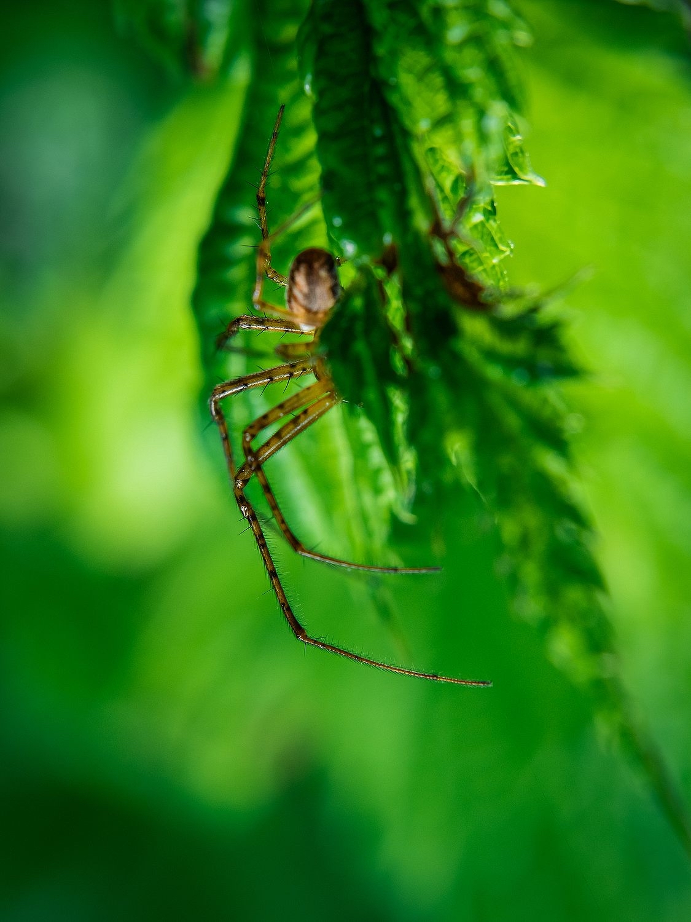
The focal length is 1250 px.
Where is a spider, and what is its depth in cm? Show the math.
Pixel: (306, 405)
Edge pixels: (278, 110), (329, 650)
Size in pixels = √((329 - 278)² + (650 - 110)²) = 542 px
True size ≈ 2.5 cm
Depth = focal length × true size / size in pixels = 1250 × 2.5 / 542 = 5.8 cm
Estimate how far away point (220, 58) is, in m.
0.06
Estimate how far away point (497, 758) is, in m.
0.08
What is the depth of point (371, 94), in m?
0.04
